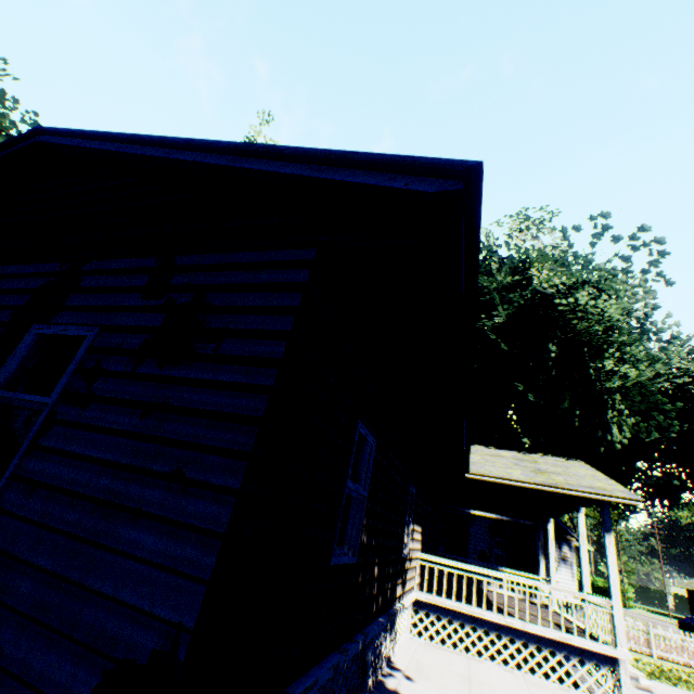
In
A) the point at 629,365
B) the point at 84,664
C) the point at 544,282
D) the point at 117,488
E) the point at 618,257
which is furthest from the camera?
the point at 618,257

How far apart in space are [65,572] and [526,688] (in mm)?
10097

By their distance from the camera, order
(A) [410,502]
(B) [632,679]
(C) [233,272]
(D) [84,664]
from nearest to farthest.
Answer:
1. (D) [84,664]
2. (C) [233,272]
3. (A) [410,502]
4. (B) [632,679]

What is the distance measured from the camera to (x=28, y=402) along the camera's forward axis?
3.21 meters

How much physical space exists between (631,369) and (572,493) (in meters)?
7.01

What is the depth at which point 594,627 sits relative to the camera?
32.7 ft

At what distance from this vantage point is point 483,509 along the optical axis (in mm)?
18000

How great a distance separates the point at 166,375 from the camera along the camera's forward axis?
283 centimetres

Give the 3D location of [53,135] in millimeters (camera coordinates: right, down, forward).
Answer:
(-4322, -3124, 5113)

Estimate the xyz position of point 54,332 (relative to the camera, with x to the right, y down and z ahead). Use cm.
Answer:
(-300, -15, 356)

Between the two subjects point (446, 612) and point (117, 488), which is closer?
point (117, 488)

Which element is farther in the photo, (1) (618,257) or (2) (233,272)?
(1) (618,257)

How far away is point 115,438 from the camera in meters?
2.65

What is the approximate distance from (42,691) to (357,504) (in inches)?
134

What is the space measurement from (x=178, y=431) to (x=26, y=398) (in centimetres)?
183

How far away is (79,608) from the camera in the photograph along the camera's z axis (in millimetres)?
2086

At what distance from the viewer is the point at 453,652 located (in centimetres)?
902

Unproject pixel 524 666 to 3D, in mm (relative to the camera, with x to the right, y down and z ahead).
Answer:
(4371, 7873, 8555)

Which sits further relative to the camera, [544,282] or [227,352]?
[544,282]

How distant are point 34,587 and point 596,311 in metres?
18.0

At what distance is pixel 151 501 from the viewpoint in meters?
2.30

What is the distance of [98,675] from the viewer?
6.16 feet

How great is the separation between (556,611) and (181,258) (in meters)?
18.3
